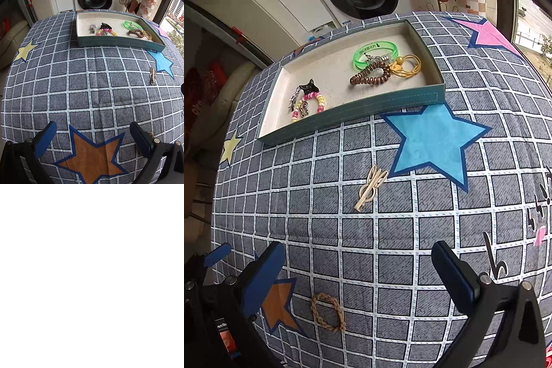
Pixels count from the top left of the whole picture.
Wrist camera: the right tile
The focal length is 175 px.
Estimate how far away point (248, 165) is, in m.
0.302
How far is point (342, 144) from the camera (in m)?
0.220
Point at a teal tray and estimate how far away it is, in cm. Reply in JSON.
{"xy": [351, 112], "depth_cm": 20.4}
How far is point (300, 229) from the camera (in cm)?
21.8
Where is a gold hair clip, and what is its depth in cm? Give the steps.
Location: (370, 186)
Edge pixels: (358, 211), (380, 168)
Size in pixels = sqrt((380 - 358)^2 + (211 - 168)^2) = 48 px
Actual size: about 5.3 cm
Distance from the camera = focal length * actual size / size in pixels = 175 * 5.3 / 48 = 19.3 cm
